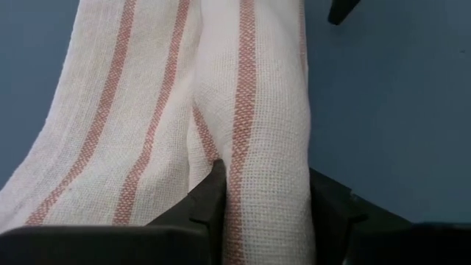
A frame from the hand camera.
In the gripper's frame, what is the left/right and up/down move toward the cloth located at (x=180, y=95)?
a. left: 44 millimetres, then down: 29 millimetres
b. right: 44 millimetres, then down: 29 millimetres
c. left: 44 millimetres, then up: 29 millimetres
d. right: 44 millimetres, then up: 29 millimetres
c.
How far back from the lens is the cloth?
a. 142 millimetres
b. 55 millimetres
c. 88 millimetres
a.
